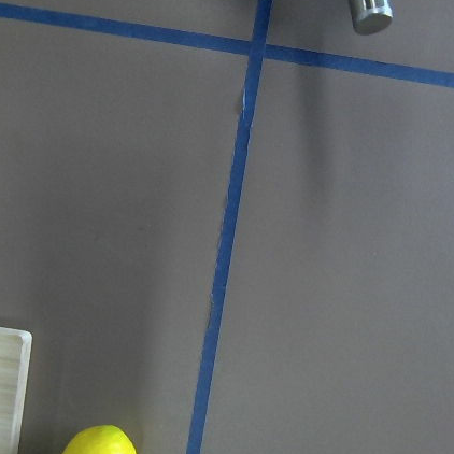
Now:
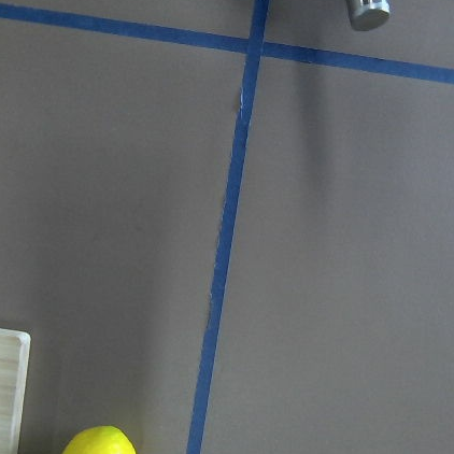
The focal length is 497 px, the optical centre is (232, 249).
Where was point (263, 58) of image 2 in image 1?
[265, 60]
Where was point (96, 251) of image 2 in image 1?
[98, 251]
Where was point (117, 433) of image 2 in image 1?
[118, 432]
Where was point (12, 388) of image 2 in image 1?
[13, 387]
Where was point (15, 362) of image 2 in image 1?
[17, 360]
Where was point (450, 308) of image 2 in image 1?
[449, 309]
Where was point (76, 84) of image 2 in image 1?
[80, 84]
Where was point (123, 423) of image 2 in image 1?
[123, 422]
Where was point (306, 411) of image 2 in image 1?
[305, 411]
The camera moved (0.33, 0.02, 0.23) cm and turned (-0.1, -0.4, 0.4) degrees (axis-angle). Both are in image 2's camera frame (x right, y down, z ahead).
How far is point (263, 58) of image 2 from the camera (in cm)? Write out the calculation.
Same point in image 1: (265, 60)
Lens distortion: small
Without the rotation = (265, 60) rotated by (0.1, 0.4, -0.4) degrees = (267, 59)
Disparity in x = 267 − 263 = 4 px, too small to triangulate
Depth ≈ 36.2 cm
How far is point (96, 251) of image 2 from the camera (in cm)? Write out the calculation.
Same point in image 1: (98, 251)
Lens distortion: small
Without the rotation = (98, 251) rotated by (0.1, 0.4, -0.4) degrees = (102, 251)
Disparity in x = 102 − 96 = 6 px, too small to triangulate
Depth ≈ 36.5 cm
